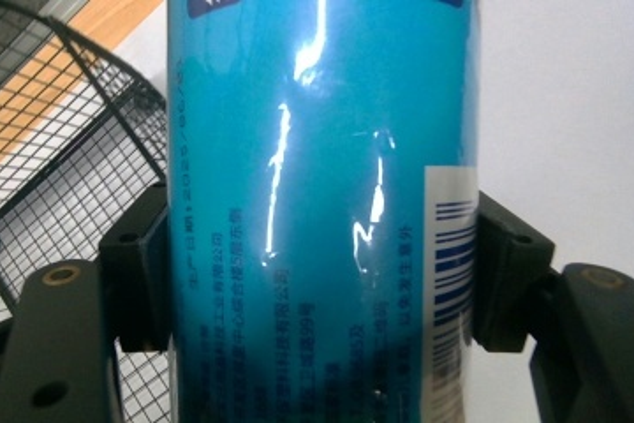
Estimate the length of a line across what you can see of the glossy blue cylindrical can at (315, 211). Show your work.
Physical size ~ 5.8 cm
Opposite edges: (171, 211), (474, 211)
Size in pixels = 474 - 171 = 303 px
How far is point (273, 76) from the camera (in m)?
0.061
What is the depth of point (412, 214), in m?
0.065
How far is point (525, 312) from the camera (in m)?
0.077
